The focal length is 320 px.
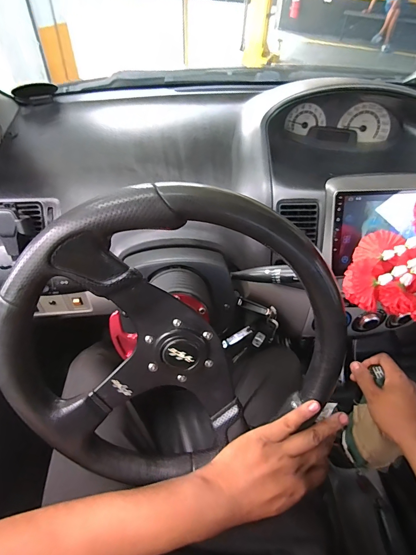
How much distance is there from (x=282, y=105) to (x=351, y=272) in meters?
0.35

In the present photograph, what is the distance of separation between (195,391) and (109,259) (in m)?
0.18

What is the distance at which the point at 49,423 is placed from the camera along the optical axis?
320mm

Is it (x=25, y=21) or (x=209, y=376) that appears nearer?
(x=209, y=376)

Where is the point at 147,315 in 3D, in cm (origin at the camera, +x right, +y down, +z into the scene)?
(-6.2, 3.9, 32.0)

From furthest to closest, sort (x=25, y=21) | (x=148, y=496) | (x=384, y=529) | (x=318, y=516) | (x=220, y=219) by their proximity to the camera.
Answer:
(x=25, y=21) > (x=384, y=529) > (x=318, y=516) > (x=148, y=496) > (x=220, y=219)

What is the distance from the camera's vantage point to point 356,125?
0.68 m

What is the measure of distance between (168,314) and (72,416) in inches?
5.84

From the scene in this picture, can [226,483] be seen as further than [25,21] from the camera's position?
No

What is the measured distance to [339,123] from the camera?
685mm

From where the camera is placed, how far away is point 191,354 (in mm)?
333

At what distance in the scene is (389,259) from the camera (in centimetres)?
43.6

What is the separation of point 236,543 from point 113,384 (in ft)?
0.90

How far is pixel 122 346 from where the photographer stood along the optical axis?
38.7 centimetres

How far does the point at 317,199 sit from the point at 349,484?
1.812ft

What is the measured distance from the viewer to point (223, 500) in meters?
0.31

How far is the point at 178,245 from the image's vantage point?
1.706 feet

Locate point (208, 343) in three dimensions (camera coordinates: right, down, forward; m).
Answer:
(0.000, 0.071, 0.339)

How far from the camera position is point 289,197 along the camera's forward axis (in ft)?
1.68

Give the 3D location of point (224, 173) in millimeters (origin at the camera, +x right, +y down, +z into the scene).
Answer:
(27, -176, 554)

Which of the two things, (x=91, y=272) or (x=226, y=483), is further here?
(x=226, y=483)

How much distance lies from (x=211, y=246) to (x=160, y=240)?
8.6 centimetres

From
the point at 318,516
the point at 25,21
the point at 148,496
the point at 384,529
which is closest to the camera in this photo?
the point at 148,496
